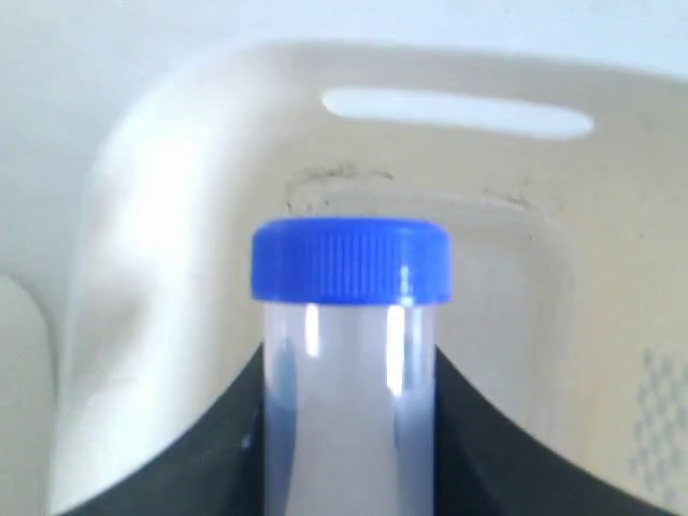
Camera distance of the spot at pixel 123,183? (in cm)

13.7 cm, roughly.

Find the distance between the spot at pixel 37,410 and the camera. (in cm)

Estimated at 28.8 cm.

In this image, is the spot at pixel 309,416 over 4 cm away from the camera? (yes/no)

Yes

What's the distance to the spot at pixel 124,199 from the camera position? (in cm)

Maybe 13.9 cm.

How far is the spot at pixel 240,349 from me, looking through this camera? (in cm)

Approximately 25.2 cm.

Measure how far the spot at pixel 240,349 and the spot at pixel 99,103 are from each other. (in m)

The distance is about 0.150 m.

